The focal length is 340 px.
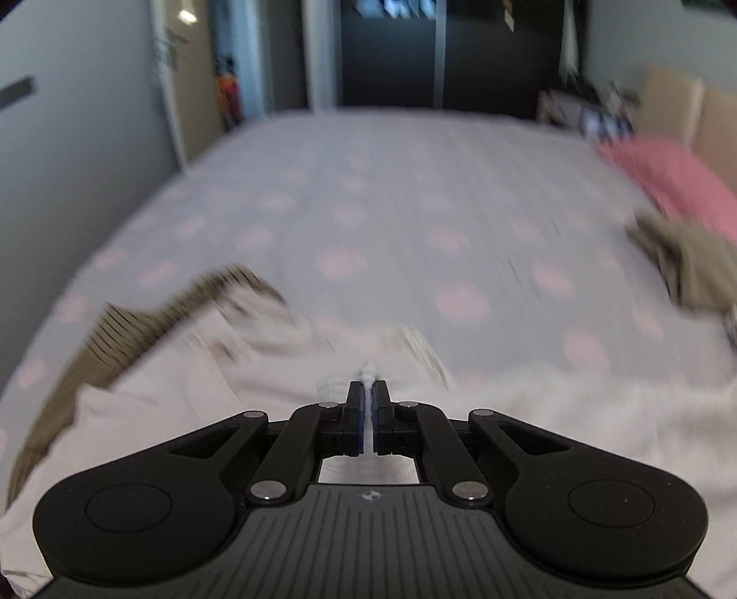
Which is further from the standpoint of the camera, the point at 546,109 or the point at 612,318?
the point at 546,109

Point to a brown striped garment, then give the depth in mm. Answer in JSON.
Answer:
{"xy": [134, 332], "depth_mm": 368}

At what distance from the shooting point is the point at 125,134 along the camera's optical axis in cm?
120.0

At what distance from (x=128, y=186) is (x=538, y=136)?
1.88 meters

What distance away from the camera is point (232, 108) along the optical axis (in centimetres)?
290.8

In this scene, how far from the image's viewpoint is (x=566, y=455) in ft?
0.21

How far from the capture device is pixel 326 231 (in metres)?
0.58

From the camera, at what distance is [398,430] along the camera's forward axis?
0.10 meters

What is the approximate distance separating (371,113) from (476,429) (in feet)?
4.70

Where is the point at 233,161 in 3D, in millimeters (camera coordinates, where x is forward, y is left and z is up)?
(884, 407, 430)

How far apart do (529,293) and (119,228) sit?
171.6 cm

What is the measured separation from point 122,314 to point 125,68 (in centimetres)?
159.0

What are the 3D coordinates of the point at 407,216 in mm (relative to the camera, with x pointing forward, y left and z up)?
(615, -62, 170)

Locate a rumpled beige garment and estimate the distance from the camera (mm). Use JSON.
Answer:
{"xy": [184, 410], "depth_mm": 257}

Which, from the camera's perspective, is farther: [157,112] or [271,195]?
[157,112]

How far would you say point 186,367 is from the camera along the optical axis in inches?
11.54

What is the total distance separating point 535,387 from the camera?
33.5 cm

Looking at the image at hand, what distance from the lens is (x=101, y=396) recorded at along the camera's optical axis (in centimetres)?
27.7

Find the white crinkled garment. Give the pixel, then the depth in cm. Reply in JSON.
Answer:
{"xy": [576, 401], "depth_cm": 30.8}

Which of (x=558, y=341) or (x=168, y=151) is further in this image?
(x=168, y=151)
